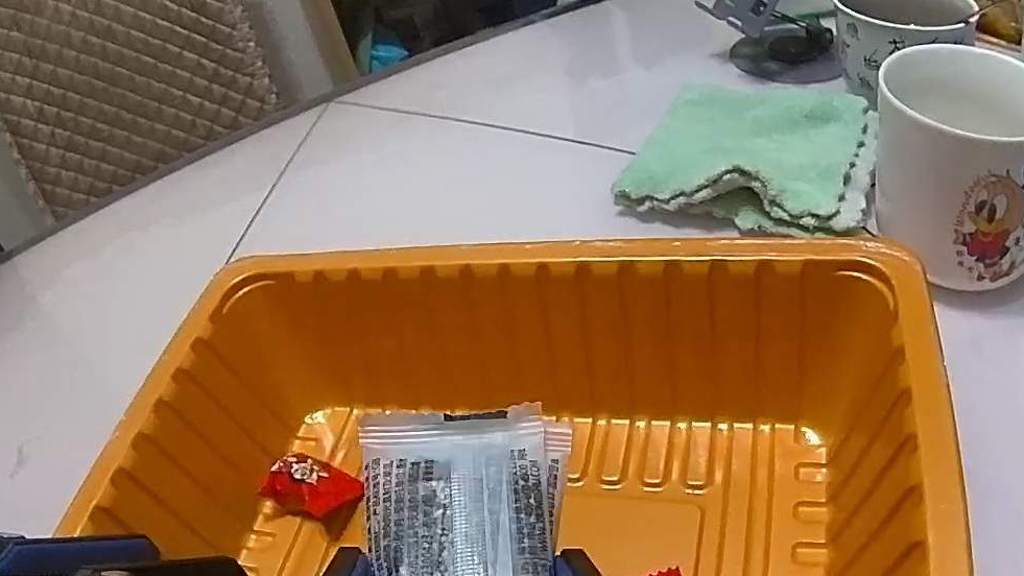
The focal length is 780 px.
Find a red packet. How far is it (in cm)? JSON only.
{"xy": [303, 484], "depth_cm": 28.8}
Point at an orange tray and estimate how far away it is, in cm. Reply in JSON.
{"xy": [755, 399], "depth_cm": 26.8}
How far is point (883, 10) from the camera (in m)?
0.369
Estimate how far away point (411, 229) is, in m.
0.424
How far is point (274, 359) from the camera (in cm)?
32.3
